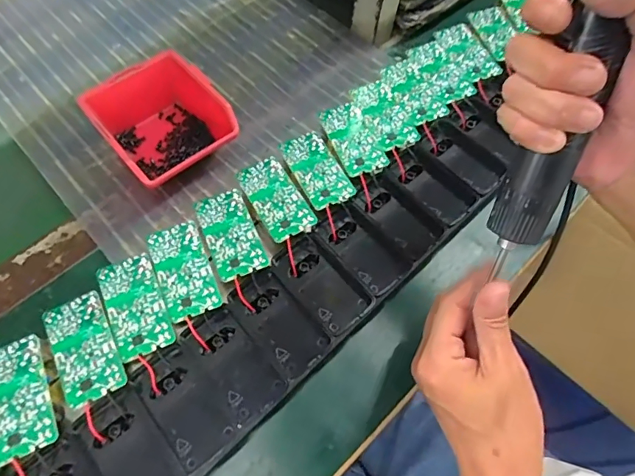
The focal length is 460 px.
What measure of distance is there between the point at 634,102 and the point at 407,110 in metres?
0.211

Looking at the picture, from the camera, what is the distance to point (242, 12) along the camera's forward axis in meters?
0.583

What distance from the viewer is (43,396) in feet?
1.006

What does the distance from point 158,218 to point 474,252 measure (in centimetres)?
31.2

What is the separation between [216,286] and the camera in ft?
1.159

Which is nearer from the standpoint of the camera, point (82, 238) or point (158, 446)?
point (158, 446)

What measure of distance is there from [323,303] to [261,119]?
0.246 meters

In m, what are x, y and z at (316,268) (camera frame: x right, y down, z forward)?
(-0.001, 0.025, 0.385)

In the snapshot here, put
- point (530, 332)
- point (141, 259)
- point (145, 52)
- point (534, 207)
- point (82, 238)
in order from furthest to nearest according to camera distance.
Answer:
point (530, 332) → point (145, 52) → point (82, 238) → point (141, 259) → point (534, 207)

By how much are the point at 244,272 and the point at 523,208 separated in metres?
0.200

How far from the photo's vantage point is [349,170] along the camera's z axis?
0.411 metres

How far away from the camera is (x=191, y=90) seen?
0.477 m

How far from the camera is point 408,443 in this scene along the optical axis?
0.528 metres

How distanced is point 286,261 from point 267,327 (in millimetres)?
57

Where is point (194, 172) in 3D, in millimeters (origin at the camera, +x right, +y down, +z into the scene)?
(-129, -69, 475)

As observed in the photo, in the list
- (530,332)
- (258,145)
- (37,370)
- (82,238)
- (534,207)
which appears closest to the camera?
(534,207)

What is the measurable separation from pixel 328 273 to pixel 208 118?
0.222 m

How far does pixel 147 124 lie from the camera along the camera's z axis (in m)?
0.496

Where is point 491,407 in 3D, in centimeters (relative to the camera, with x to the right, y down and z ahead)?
(10.6, 10.3, 29.4)

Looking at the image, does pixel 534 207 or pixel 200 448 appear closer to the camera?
pixel 534 207

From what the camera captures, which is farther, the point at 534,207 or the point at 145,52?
the point at 145,52

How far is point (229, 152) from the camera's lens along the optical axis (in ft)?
1.612

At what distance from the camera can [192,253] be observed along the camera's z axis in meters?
0.360
